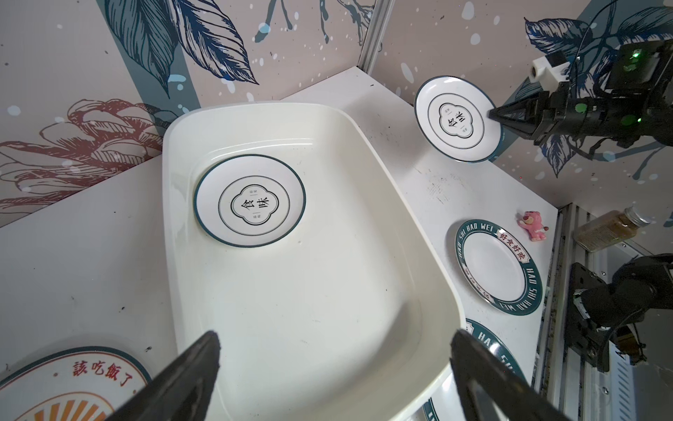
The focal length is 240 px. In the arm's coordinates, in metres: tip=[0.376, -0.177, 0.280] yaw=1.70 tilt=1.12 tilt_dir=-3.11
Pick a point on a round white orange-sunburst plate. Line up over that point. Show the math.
Round white orange-sunburst plate: at (75, 385)
Spot straight below the gripper: (291, 379)
Error right in the image ≈ -0.227 m
Error up in the image ≈ -0.004 m
Image right, in the arm's axes = (cos(yaw), sin(yaw)) = (cos(1.70), sin(1.70)) = (-0.129, 0.992)
Image up, in the arm's axes = (-sin(yaw), cos(yaw)) = (-0.992, -0.129)
Move = error right × image right + error up × image up = -0.227 × (-0.129, 0.992) + (-0.004) × (-0.992, -0.129) = (0.033, -0.225) m
New position = tip + move = (0.376, -0.177) + (0.033, -0.225) = (0.409, -0.402) m
Distance to move = √(0.033² + (-0.225)²) = 0.227 m
Lined up before the move (within 0.02 m)? 0.227 ≥ 0.02, so no
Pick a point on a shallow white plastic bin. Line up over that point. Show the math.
Shallow white plastic bin: at (333, 310)
Spot straight below the gripper: (291, 379)
Error right in the image ≈ 0.055 m
Error up in the image ≈ 0.079 m
Image right, in the arm's axes = (cos(yaw), sin(yaw)) = (cos(1.70), sin(1.70)) = (-0.129, 0.992)
Image up, in the arm's axes = (-sin(yaw), cos(yaw)) = (-0.992, -0.129)
Move = error right × image right + error up × image up = 0.055 × (-0.129, 0.992) + 0.079 × (-0.992, -0.129) = (-0.085, 0.044) m
New position = tip + move = (0.376, -0.177) + (-0.085, 0.044) = (0.291, -0.133) m
Distance to move = √((-0.085)² + 0.044²) = 0.096 m
Lined up before the move (within 0.02 m)? 0.096 ≥ 0.02, so no
